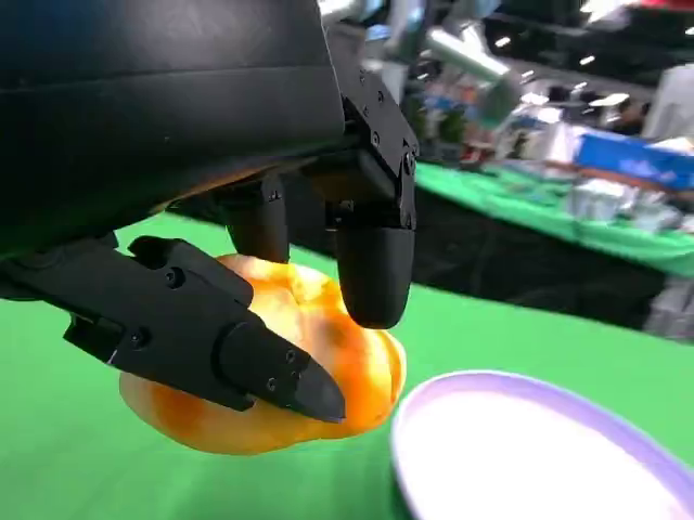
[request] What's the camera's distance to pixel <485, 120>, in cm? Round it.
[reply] It's about 159cm away.
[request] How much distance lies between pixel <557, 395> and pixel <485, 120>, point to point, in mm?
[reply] Around 1452mm, point to point.
